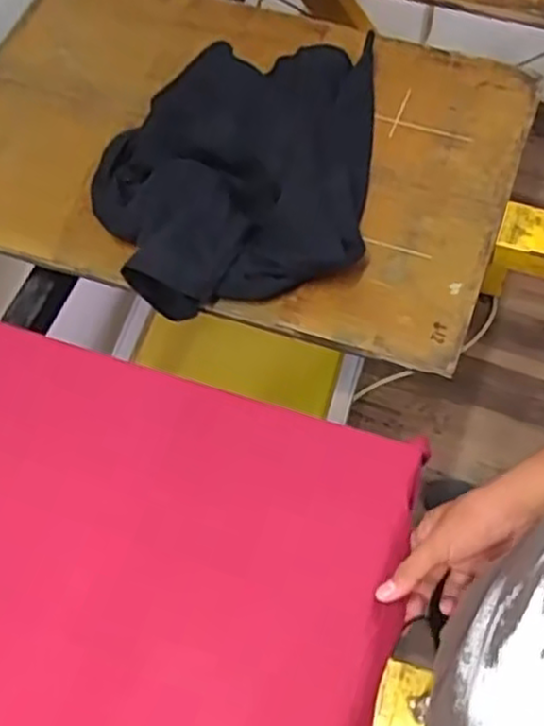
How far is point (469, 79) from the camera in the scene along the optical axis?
2.647 feet

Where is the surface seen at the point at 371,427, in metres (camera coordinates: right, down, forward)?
(0.217, 0.141, 1.512)

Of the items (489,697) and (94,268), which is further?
(94,268)

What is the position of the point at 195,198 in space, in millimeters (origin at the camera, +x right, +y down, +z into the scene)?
(-64, -146, 687)

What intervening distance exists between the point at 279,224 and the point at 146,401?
0.204m

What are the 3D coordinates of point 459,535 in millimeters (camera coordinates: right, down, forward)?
(149, 137, 542)

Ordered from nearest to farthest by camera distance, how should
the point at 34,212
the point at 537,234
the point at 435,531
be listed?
the point at 435,531 → the point at 537,234 → the point at 34,212

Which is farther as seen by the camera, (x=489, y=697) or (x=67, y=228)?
(x=67, y=228)

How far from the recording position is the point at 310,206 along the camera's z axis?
70.0cm

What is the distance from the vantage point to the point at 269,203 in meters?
0.699

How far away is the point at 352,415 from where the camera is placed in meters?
1.529

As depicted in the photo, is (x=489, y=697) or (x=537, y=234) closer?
(x=489, y=697)

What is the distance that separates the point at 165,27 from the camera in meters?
0.903

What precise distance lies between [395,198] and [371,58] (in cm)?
16.2

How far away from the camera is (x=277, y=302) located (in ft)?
2.326

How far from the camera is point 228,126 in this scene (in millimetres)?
733

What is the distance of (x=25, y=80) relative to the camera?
893 mm

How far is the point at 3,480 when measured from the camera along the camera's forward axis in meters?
0.703

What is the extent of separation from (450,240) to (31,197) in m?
0.437

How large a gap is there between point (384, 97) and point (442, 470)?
87.2 centimetres

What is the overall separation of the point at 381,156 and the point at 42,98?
388 millimetres

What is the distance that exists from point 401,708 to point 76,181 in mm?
618

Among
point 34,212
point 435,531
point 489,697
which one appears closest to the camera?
point 489,697
